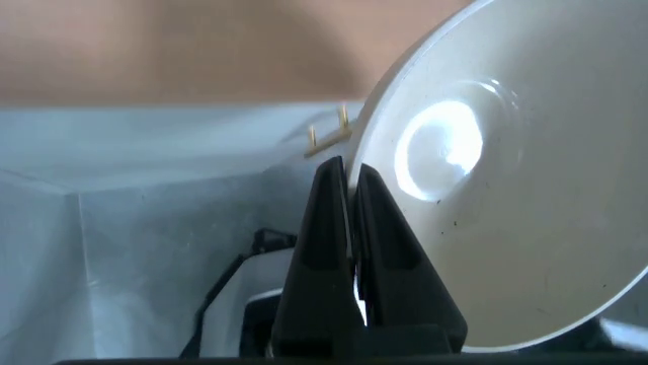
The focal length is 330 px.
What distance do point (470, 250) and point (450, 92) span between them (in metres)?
0.08

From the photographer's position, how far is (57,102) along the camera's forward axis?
14.9cm

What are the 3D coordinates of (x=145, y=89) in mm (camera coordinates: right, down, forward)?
(-90, -49, 165)

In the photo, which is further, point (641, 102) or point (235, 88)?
point (235, 88)

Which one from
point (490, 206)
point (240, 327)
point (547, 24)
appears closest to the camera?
point (547, 24)

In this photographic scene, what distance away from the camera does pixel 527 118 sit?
6.11 inches

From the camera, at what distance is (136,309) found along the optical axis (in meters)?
0.81

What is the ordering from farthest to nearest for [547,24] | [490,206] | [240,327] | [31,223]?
[240,327]
[31,223]
[490,206]
[547,24]

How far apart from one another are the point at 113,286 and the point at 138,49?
810mm

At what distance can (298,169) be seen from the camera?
1.02m

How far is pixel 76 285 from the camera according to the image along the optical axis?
70.2cm

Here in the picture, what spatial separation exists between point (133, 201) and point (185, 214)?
0.422ft

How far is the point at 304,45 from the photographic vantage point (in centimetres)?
20.8

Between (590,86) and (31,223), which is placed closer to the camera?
(590,86)

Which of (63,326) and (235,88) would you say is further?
(63,326)

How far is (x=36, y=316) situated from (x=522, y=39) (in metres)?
0.72

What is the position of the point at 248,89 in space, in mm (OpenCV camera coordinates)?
(-43, -55, 189)

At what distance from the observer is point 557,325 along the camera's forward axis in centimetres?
14.0

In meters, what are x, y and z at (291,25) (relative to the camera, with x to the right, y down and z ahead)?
(-0.020, -0.101, 0.206)

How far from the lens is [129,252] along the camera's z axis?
806 millimetres

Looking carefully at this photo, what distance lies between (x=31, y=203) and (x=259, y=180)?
51.7cm

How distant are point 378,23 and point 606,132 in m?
0.16

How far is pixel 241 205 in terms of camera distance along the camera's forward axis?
0.94 m
